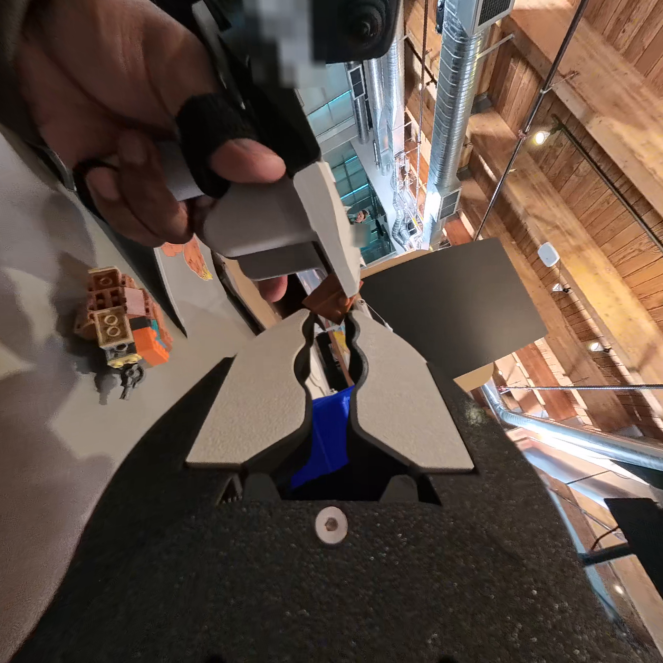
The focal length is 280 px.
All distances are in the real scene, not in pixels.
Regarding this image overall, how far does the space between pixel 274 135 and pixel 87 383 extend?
0.180 m

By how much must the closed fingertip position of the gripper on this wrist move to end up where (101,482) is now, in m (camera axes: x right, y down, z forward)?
(-0.130, 0.094, 0.013)

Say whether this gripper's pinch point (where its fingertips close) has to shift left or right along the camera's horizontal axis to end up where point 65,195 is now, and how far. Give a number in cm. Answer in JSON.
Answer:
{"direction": "left", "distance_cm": 20.4}

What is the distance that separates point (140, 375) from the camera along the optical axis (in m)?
0.180

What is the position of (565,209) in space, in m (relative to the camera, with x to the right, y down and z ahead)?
(2.631, -1.373, 3.128)

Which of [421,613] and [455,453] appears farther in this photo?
[455,453]

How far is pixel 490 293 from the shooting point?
2.224 ft

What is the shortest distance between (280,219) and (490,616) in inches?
5.04

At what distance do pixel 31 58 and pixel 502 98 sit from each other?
188.27 inches

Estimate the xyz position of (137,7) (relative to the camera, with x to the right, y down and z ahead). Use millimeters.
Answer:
(-72, -120, 103)

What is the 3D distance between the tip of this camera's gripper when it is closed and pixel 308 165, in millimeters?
67

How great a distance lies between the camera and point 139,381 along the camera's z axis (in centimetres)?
17.8

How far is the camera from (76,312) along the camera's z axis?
182 millimetres

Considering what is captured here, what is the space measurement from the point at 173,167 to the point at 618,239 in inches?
155.82

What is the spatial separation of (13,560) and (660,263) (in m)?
3.885

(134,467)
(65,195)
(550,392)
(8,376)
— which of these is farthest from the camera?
(550,392)

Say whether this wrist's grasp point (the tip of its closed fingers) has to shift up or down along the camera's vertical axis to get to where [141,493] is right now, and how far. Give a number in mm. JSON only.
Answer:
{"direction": "down", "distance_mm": 42}

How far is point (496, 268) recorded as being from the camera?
0.706 m

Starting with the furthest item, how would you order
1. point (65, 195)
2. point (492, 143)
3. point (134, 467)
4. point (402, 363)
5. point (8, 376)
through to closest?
1. point (492, 143)
2. point (65, 195)
3. point (8, 376)
4. point (402, 363)
5. point (134, 467)

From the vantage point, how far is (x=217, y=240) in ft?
0.397

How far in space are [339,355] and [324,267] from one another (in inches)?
48.24

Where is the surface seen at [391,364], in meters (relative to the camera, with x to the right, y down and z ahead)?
(0.020, 0.011, 0.094)

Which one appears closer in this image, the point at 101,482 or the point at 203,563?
the point at 203,563

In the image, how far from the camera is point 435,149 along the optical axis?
3.682 meters

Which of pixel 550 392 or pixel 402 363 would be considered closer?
pixel 402 363

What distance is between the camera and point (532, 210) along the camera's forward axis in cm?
321.3

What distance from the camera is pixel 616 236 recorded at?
271.8cm
